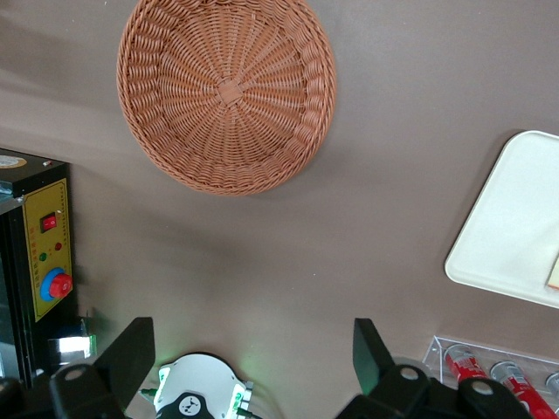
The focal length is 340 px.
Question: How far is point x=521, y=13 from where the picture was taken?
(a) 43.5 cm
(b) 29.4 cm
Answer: a

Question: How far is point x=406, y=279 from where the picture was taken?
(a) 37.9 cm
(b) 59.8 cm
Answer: b

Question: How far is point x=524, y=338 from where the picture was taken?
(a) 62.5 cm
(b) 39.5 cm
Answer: a

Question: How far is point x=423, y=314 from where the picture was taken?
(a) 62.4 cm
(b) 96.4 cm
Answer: a

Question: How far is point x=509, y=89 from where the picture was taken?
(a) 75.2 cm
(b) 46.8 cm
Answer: b

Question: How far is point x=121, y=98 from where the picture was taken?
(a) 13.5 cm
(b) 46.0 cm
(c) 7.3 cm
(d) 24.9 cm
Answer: b

